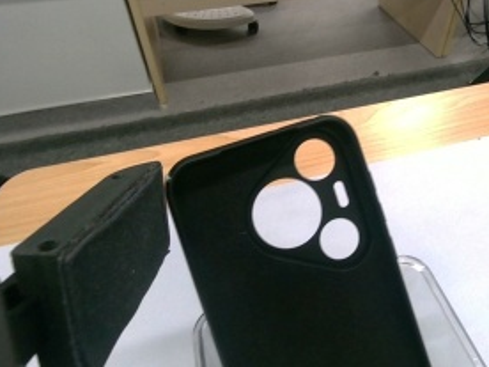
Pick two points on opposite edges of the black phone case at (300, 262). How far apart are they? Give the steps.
Real size ≈ 7.9 cm
Endpoints: (198, 294), (388, 236)
Apparent size = √((388 − 198)² + (294 − 236)²) = 199 px
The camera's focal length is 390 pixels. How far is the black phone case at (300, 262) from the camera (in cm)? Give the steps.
Distance = focal length × real size / apparent size = 390 × 7.9 / 199 = 15.5 cm
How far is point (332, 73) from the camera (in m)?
1.57
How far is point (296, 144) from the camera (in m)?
0.16
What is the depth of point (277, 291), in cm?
15.3
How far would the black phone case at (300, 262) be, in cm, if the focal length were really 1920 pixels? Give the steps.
Distance = focal length × real size / apparent size = 1920 × 7.9 / 199 = 76.2 cm
